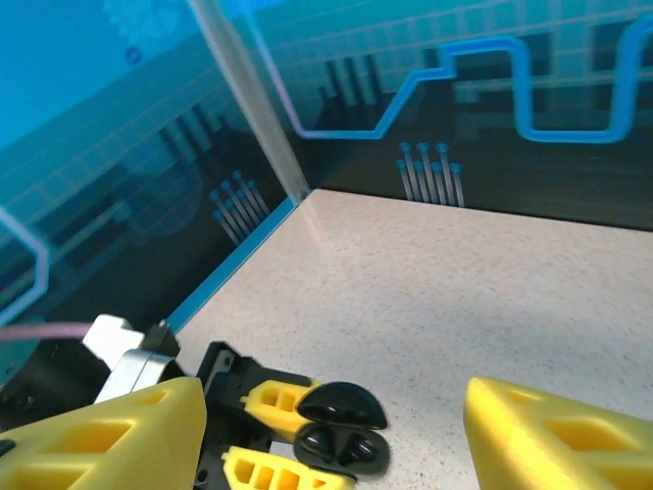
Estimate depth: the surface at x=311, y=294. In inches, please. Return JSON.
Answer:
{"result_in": 28.4}
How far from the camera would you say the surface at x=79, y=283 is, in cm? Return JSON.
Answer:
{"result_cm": 70.1}
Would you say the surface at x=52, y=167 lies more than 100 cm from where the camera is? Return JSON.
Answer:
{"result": false}
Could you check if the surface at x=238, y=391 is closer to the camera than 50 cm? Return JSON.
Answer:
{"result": true}
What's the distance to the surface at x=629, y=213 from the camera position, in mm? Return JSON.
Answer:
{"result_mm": 569}
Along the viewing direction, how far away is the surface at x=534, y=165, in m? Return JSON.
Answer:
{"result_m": 0.609}
